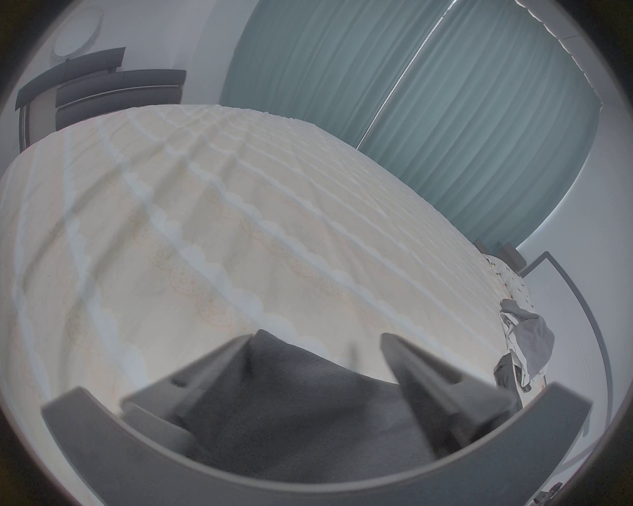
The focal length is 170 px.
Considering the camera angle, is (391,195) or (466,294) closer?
(466,294)

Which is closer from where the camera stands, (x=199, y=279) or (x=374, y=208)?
(x=199, y=279)

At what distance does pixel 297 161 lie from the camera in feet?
1.056

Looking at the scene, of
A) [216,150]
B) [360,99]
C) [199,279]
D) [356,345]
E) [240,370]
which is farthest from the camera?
[360,99]

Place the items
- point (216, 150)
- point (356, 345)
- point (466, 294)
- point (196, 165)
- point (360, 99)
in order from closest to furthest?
point (356, 345) < point (196, 165) < point (216, 150) < point (466, 294) < point (360, 99)

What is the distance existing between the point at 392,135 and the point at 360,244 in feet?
4.374

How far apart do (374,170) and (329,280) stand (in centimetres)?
69.0

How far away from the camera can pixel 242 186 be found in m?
0.188

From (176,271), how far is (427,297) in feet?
0.931

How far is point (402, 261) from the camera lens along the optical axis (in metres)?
0.246

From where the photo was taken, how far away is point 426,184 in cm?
116.2

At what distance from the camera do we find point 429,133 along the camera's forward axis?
947 mm

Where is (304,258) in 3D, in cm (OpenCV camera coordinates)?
(-1.0, 0.5, 16.0)

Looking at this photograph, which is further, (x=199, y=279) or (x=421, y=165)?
(x=421, y=165)

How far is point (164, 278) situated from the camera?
0.292ft

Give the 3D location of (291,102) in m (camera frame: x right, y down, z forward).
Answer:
(-0.207, -1.305, 1.183)

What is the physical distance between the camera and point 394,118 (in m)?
0.992

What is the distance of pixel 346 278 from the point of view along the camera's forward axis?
0.167 m

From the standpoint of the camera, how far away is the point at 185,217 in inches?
4.91

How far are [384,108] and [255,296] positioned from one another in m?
1.508

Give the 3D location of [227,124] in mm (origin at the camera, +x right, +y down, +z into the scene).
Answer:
(-213, -314, 327)

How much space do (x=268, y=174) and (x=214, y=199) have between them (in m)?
0.107

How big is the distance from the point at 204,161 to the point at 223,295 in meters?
0.192
